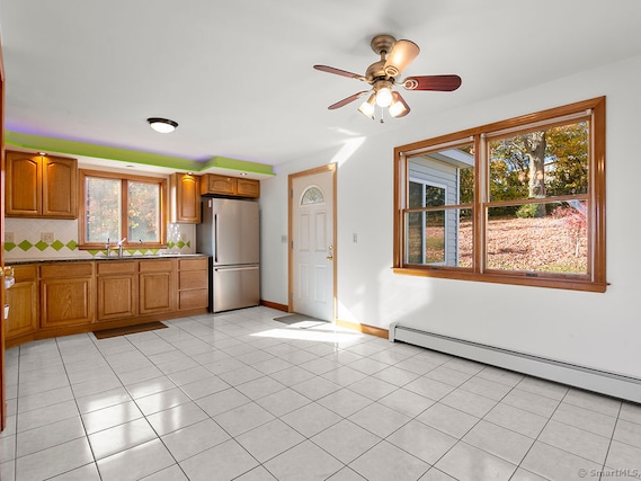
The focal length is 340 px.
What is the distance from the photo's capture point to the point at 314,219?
4958 mm

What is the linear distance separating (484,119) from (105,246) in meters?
5.11

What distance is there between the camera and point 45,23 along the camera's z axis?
2.08m

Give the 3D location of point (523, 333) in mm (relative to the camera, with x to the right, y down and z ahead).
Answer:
(1734, 798, 2835)

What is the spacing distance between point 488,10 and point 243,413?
288 cm

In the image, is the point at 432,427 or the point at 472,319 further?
the point at 472,319

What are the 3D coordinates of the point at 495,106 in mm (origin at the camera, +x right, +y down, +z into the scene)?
(1584, -1213, 3018)

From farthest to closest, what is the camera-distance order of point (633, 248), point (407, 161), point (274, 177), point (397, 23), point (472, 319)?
1. point (274, 177)
2. point (407, 161)
3. point (472, 319)
4. point (633, 248)
5. point (397, 23)

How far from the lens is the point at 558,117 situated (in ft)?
8.82

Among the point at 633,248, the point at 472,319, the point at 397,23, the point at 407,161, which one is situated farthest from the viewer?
the point at 407,161

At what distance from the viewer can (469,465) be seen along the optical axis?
1.74m

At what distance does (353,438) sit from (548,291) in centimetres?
195

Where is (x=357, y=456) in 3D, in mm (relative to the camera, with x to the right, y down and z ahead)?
(205, 1174, 1844)

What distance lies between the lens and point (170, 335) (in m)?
4.25

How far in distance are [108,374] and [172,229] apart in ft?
9.91

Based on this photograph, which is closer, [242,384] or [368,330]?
[242,384]

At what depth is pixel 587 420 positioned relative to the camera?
2.12m

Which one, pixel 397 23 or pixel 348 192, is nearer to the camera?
pixel 397 23

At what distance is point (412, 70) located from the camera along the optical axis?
2529 millimetres

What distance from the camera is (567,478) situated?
1619mm

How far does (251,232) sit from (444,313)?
139 inches

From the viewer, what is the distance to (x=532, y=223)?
289cm

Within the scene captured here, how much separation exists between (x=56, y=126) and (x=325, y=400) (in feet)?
13.2
